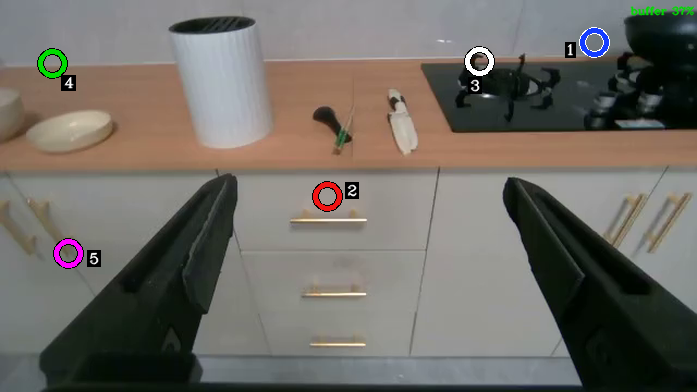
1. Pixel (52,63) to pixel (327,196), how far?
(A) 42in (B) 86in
A
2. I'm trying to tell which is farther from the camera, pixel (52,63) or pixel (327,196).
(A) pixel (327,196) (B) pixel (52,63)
B
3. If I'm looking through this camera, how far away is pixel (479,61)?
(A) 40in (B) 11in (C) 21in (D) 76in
A
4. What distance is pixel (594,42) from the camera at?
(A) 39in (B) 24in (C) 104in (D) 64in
A
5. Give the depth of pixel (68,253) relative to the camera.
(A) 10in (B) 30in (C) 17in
B
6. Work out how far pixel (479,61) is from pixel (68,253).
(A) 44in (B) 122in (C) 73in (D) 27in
A
